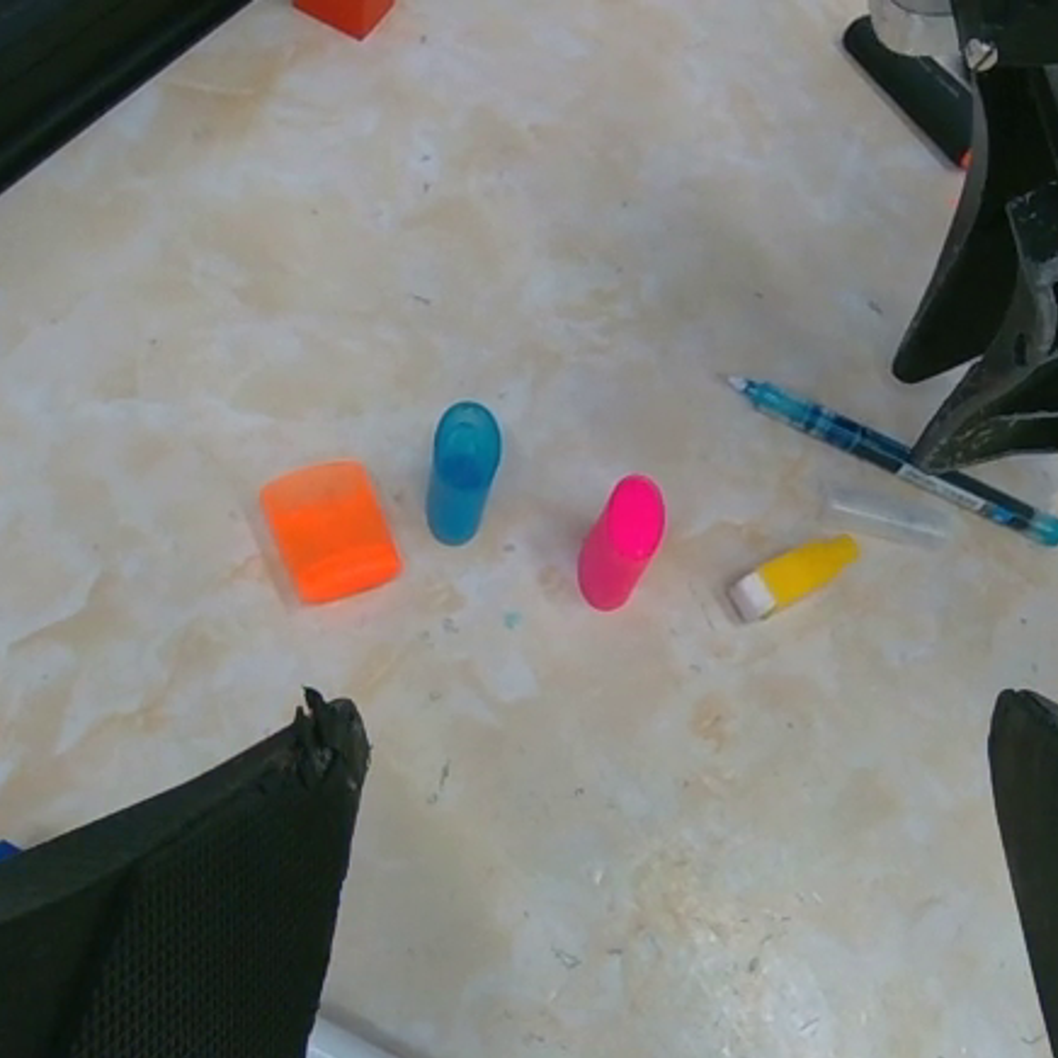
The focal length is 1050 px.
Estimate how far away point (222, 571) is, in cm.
26.0
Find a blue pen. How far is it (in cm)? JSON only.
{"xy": [792, 411], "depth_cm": 33.0}
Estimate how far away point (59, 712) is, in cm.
23.6
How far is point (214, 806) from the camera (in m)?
0.10
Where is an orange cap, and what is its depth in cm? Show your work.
Pixel: (328, 522)
Opposite edges: (305, 469), (355, 593)
Apparent size = sqrt((355 - 305)**2 + (593 - 469)**2) = 134 px
True size ~ 3.4 cm
Distance = focal length * true size / apparent size = 1050 * 3.4 / 134 = 26.6 cm
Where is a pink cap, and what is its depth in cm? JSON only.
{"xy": [619, 547], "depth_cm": 26.4}
